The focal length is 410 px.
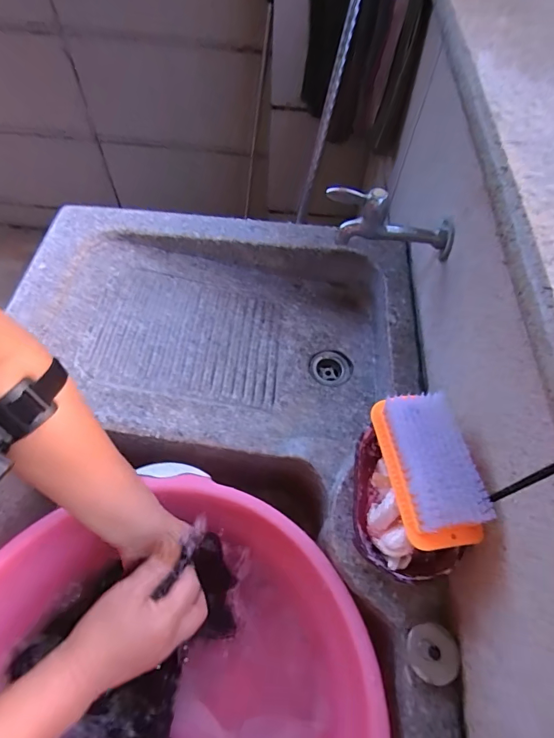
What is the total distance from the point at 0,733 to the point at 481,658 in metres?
0.361

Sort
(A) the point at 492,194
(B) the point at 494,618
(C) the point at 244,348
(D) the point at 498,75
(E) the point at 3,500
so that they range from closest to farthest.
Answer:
(B) the point at 494,618 → (A) the point at 492,194 → (D) the point at 498,75 → (E) the point at 3,500 → (C) the point at 244,348

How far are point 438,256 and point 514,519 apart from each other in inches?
12.85

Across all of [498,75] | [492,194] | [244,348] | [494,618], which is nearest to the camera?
[494,618]

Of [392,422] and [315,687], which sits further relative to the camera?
[315,687]

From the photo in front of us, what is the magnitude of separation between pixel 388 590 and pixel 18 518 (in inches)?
17.82

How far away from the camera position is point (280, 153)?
1.212 metres

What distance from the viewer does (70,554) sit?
0.507 metres

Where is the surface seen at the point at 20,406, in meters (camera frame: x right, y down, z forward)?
(-0.200, 0.029, 0.322)

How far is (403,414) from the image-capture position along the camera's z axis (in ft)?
1.210

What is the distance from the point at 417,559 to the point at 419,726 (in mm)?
132

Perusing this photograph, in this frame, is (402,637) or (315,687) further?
(315,687)

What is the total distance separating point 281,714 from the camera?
1.506ft

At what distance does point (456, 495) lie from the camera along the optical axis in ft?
1.073

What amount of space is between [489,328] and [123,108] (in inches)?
57.27

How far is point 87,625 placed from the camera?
0.357 m

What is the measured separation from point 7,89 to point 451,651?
1.827 metres

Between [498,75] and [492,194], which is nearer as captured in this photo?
[492,194]

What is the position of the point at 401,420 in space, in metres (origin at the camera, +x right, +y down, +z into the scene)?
(0.111, 0.046, 0.369)

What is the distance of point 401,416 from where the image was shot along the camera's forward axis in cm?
37.0

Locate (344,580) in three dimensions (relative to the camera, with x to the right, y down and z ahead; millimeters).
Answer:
(70, 218, 425)

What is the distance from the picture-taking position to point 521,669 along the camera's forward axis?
278 millimetres

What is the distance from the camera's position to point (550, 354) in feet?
0.857
